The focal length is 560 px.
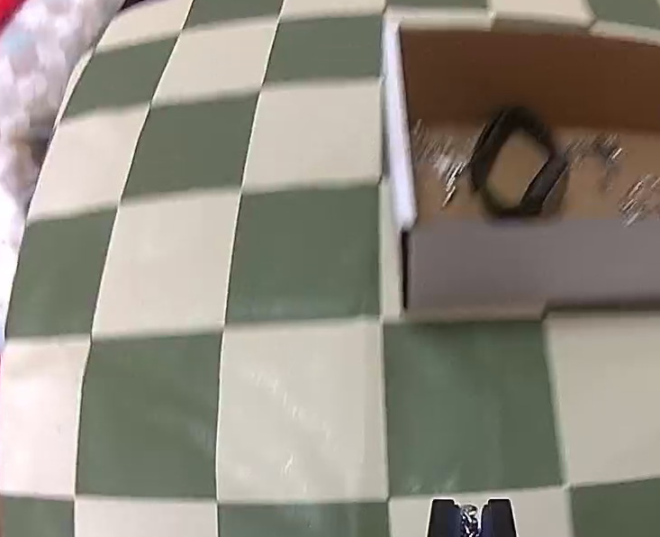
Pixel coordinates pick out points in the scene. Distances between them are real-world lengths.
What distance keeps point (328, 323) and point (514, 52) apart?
0.522 feet

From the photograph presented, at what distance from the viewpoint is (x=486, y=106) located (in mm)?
280

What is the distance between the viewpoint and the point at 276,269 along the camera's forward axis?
26.4 centimetres

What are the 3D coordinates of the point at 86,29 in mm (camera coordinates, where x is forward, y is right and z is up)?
(446, -235, 226)

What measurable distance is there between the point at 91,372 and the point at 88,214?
0.096m

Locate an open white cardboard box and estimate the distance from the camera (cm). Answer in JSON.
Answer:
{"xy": [553, 273], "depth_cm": 21.2}

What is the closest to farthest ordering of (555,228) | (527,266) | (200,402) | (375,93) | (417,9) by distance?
(555,228) < (527,266) < (200,402) < (375,93) < (417,9)

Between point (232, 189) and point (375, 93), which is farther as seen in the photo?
point (375, 93)

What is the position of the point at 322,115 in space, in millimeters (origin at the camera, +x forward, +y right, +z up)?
(310, -7, 87)

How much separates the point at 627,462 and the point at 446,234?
0.125m

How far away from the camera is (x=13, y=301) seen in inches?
11.00

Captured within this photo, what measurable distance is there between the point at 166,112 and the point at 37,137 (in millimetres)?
128

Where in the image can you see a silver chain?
(472, 536)

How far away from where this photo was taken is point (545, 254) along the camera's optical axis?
0.200 m

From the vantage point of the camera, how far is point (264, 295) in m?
0.258

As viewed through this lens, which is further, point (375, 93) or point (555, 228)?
point (375, 93)

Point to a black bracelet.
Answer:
(517, 169)

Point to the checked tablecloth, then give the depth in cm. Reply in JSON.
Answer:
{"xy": [301, 390], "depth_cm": 23.3}

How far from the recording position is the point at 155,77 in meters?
0.351

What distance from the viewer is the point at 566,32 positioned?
0.771 feet

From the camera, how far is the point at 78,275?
0.918 feet
